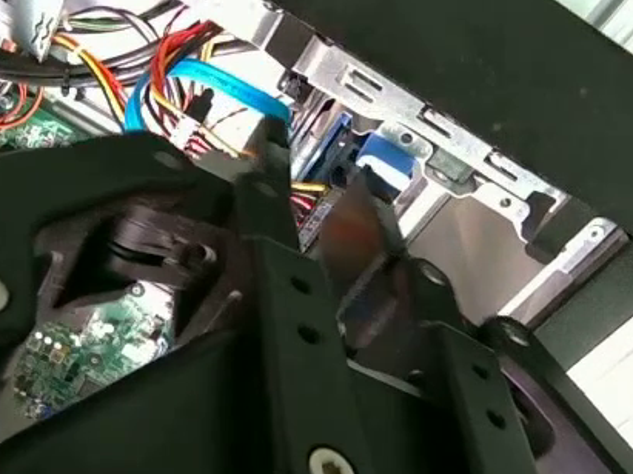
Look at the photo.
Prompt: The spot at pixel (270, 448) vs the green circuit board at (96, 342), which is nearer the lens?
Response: The spot at pixel (270, 448)

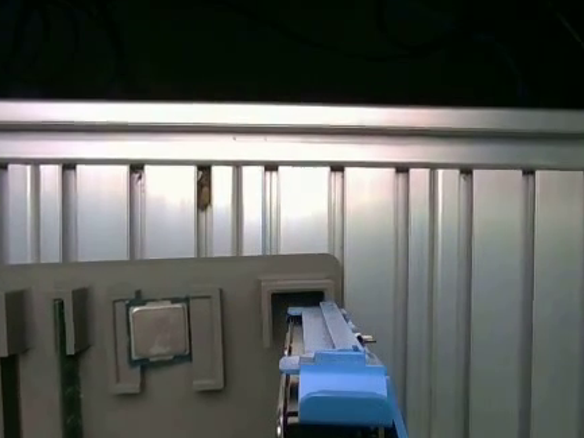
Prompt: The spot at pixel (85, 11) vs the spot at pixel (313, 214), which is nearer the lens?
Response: The spot at pixel (313, 214)

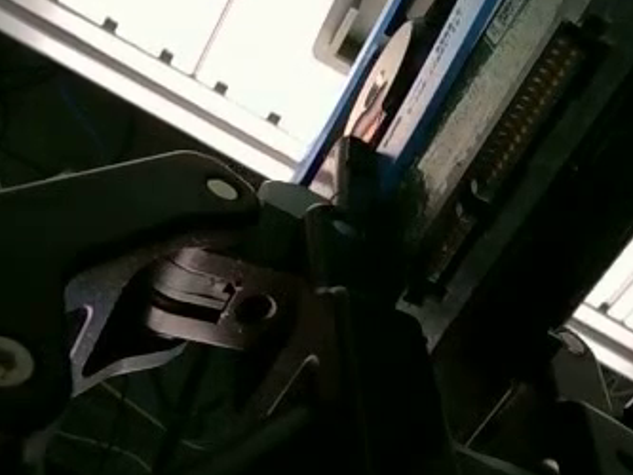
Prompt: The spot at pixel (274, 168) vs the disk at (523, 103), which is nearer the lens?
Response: The disk at (523, 103)

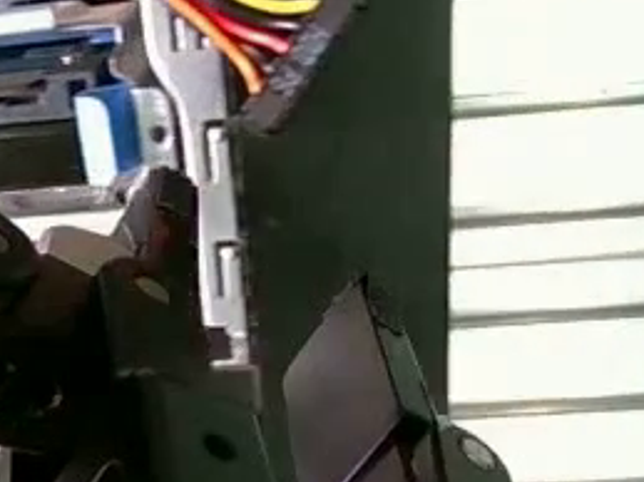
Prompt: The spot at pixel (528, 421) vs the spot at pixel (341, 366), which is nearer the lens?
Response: The spot at pixel (341, 366)

